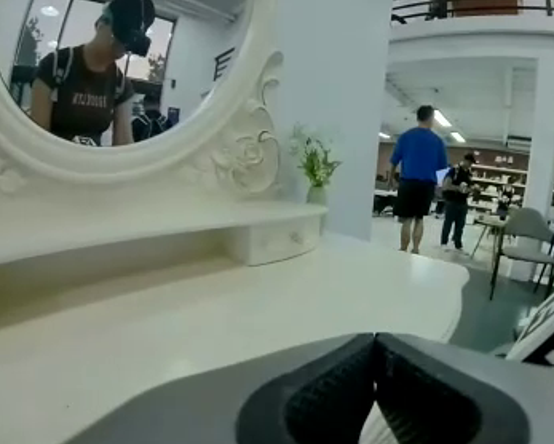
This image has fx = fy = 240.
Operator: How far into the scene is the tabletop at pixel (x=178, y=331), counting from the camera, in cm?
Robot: 26.5
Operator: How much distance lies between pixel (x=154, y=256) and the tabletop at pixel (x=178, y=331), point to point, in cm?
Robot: 16.6
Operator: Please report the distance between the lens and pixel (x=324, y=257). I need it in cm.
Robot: 47.3
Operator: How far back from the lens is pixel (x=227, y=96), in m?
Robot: 0.442
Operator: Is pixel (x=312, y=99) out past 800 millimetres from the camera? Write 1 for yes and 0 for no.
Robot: 0
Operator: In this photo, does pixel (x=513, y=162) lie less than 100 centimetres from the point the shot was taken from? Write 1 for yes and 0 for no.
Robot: 0
